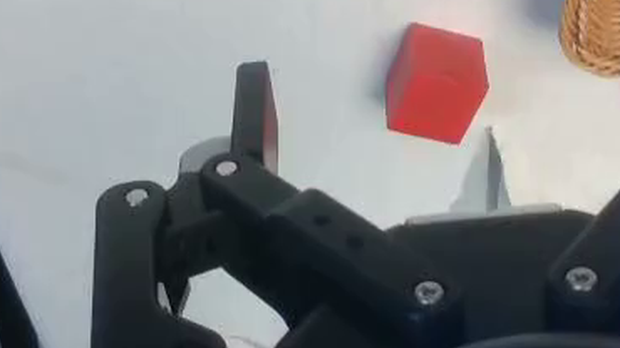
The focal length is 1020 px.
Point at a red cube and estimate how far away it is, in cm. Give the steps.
Location: (436, 81)
Endpoints: (423, 136), (451, 32)
Span in pixels = √((451 - 423)² + (136 - 32)²) = 108 px
Physical span ≈ 6.7 cm
Depth = focal length · physical span / span in pixels = 1020 · 6.7 / 108 = 63.3 cm
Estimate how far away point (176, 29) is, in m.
0.643
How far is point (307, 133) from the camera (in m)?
0.704
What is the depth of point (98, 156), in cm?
72.4
